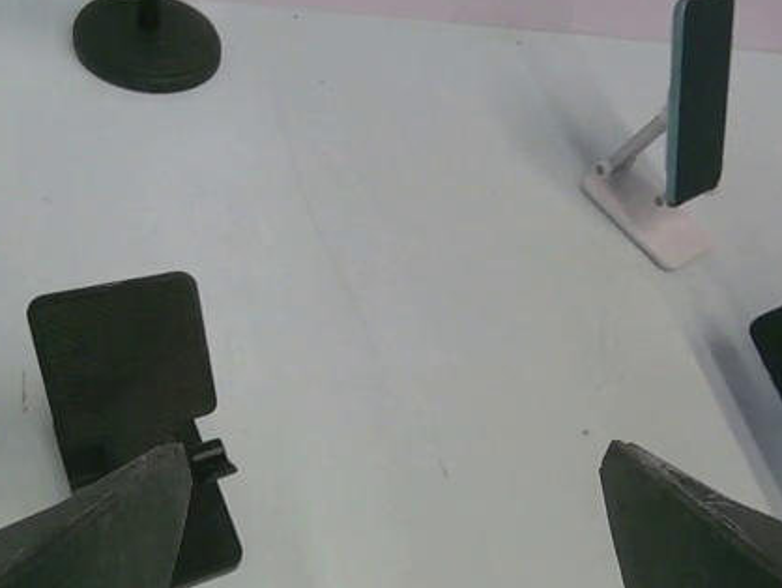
With respect to the gripper tips, the lateral displacement of the matte black phone stand at (120, 349) is 5 inches to the left.
The remaining forward travel before the fingers are even with the matte black phone stand at (120, 349) is 5 inches.
